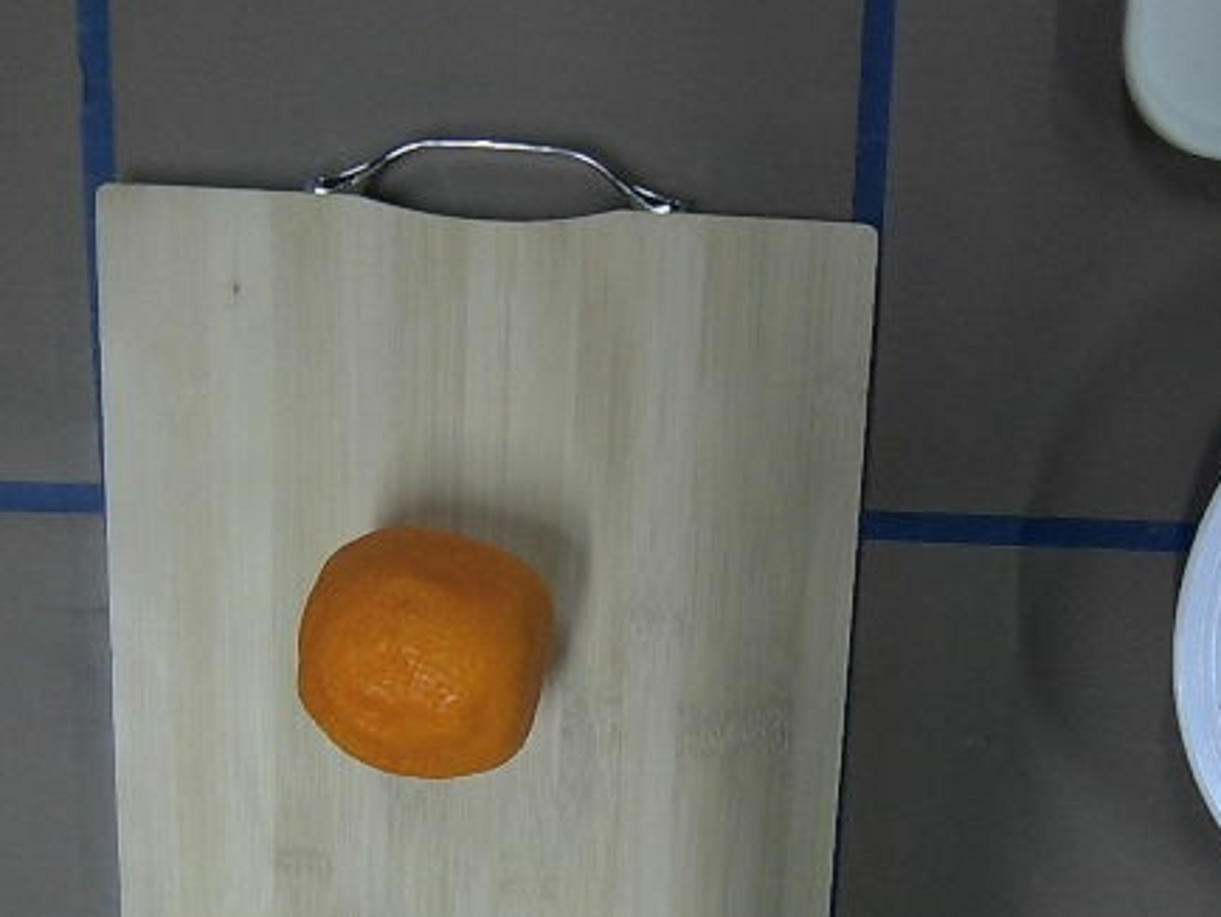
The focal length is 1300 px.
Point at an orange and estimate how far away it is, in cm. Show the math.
Location: (429, 625)
Opposite edges: (301, 622), (541, 682)
Span in the image = √((541 - 301)² + (682 - 622)²) = 247 px
Actual span ≈ 7.0 cm
Depth = focal length · actual span / span in the image = 1300 · 7.0 / 247 = 36.8 cm
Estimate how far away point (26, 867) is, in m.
0.453
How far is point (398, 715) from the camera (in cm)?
36.5
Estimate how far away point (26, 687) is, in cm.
43.9
